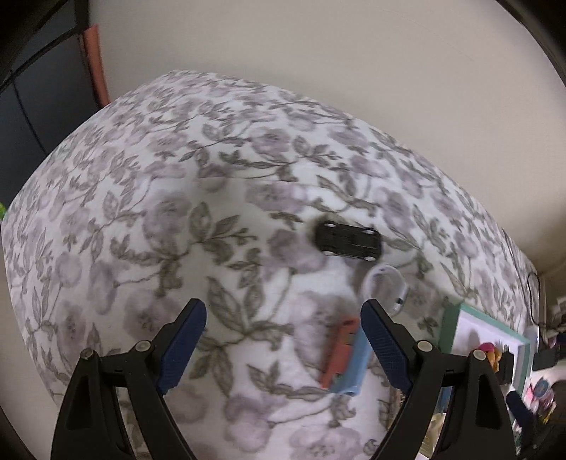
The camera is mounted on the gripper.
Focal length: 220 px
### For this image, determine the depth of pixel [292, 271]. Report lengths in cm. Answer in JSON.
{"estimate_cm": 21.2}

### How far does the camera sit from pixel [250, 139] (cm)? Answer in JSON.
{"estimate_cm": 29.8}

### Compute the norm of the vector from pixel [341, 298] to pixel [404, 190]. Report lengths in cm. Answer in JSON.
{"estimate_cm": 20.2}

